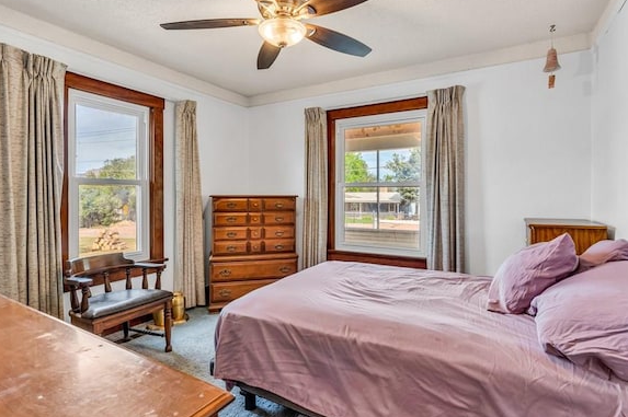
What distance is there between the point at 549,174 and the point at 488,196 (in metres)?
0.53

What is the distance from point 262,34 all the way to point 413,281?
6.12 ft

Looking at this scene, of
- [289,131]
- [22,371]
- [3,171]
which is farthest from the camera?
[289,131]

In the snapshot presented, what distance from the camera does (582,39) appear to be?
2.93 metres

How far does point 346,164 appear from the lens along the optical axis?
13.9ft

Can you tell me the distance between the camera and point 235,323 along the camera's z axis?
1.93 metres

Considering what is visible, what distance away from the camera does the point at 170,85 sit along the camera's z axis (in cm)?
375

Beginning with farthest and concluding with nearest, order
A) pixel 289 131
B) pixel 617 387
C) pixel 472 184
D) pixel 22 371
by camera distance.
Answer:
pixel 289 131 > pixel 472 184 > pixel 617 387 > pixel 22 371

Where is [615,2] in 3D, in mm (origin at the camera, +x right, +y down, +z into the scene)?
(2003, -1371, 2305)

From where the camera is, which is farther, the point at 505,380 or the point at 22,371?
the point at 505,380

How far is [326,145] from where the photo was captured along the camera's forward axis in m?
4.20

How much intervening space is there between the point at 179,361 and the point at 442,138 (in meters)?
3.08

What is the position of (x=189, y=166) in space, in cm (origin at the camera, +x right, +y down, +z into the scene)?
(-140, -47, 387)

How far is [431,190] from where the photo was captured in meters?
3.54

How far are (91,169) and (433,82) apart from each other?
345cm

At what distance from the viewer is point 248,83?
418 centimetres

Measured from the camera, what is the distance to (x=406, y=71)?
3709mm

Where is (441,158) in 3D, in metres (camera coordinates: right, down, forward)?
(1.27, -0.51, 3.48)

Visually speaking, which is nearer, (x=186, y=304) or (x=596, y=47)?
(x=596, y=47)

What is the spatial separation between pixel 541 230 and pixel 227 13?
2.87 m

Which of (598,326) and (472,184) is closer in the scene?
(598,326)

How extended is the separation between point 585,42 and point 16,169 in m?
4.62

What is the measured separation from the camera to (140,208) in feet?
11.9
